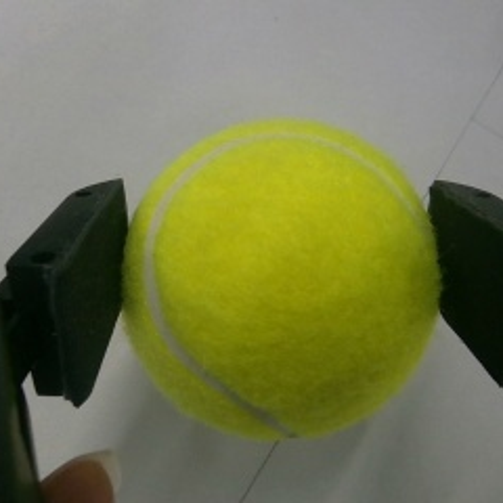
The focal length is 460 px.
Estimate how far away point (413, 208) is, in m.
0.10
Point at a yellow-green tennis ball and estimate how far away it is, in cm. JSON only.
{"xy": [281, 267], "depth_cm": 8.4}
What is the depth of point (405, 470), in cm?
13.0
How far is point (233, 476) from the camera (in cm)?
12.6
